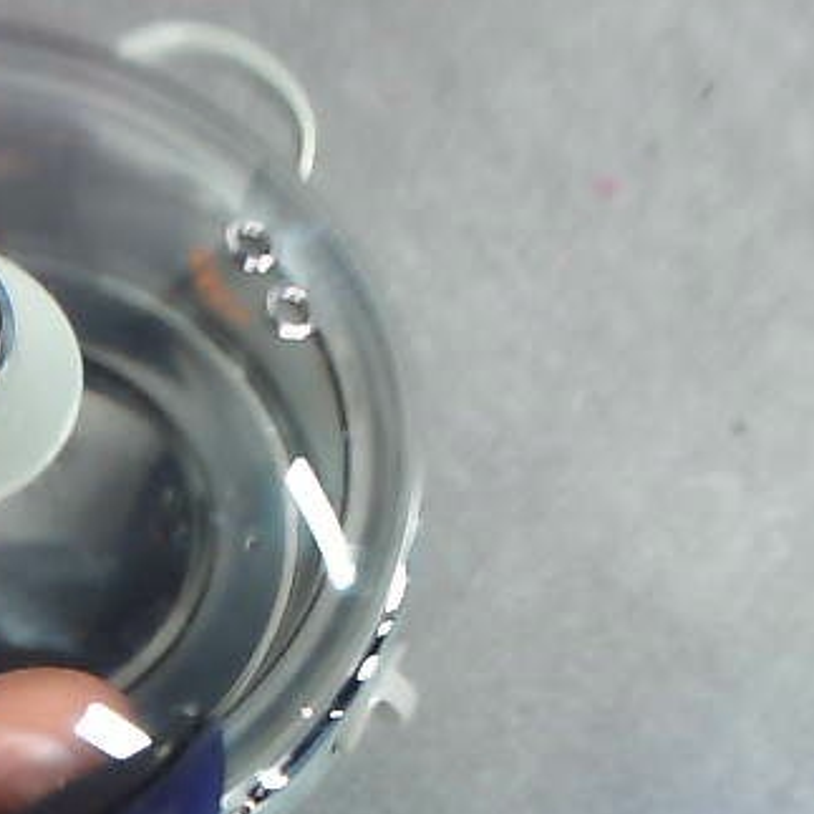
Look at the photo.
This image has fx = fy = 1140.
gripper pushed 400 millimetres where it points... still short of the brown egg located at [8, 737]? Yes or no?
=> no
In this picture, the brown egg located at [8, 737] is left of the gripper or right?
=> Looks like left.
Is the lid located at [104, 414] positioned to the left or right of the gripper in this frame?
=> The lid located at [104, 414]? left.
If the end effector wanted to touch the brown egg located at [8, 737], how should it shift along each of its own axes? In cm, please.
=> Go 15.3 centimetres to the left, 10.2 centimetres down and 16.8 centimetres forward.
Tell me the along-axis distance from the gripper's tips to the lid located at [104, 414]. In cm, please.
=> 29.1 centimetres.
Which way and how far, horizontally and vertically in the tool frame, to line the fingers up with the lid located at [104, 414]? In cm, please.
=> To line the gripper up with the lid located at [104, 414] in its own frame, it should move 16.3 centimetres to the left and 4.1 centimetres down.
